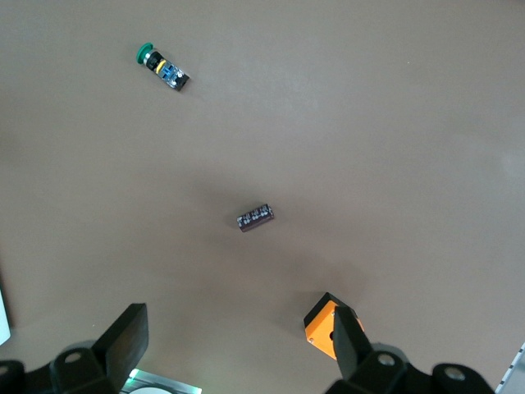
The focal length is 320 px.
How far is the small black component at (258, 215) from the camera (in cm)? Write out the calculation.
Actual size ≈ 6.5 cm
Edge pixels: (238, 226), (271, 209)
Apparent size = √((271 - 238)² + (226 - 209)²) = 37 px
Depth = focal length · actual size / apparent size = 320 · 6.5 / 37 = 56.2 cm
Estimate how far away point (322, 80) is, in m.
0.530
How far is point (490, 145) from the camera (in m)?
0.549
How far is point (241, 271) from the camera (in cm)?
60.4
